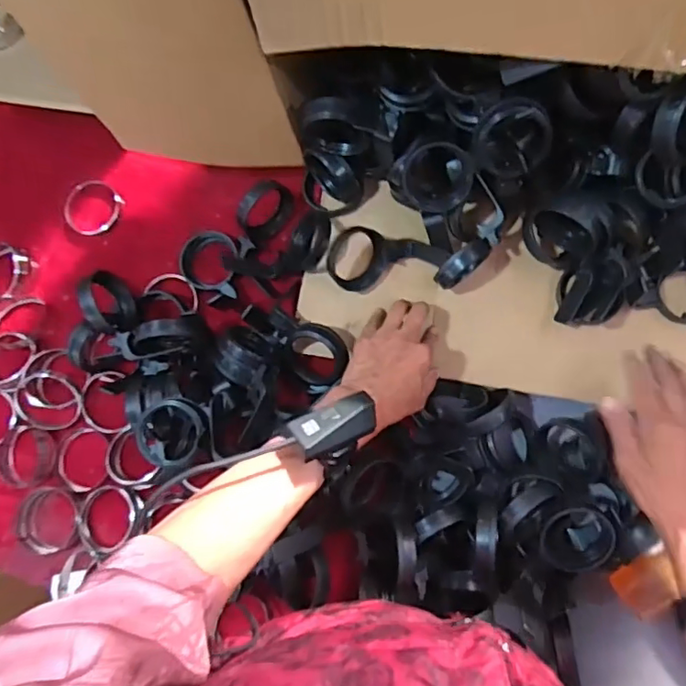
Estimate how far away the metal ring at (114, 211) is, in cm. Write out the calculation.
Opposite edges: (63, 206), (123, 206)
Physical size ≈ 7.7 cm
Size in the image = 123 - 63 = 60 px
Focal length ≈ 550 px
Distance = focal length × physical size / size in the image = 550 × 7.7 / 60 = 70.6 cm
